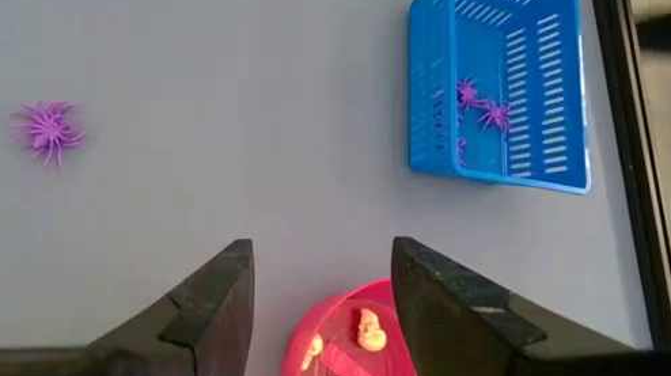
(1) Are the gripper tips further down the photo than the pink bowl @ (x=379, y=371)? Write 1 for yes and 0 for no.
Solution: 0
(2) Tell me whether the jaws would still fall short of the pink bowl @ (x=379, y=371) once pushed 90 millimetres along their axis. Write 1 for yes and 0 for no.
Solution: 1
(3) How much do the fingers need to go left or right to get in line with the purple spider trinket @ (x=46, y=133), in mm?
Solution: left: 128 millimetres
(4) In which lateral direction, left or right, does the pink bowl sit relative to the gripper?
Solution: right
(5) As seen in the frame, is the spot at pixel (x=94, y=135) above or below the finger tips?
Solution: above
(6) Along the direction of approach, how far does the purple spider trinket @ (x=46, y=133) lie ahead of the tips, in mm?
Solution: around 119 millimetres
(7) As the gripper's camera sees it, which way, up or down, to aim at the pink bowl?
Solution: down
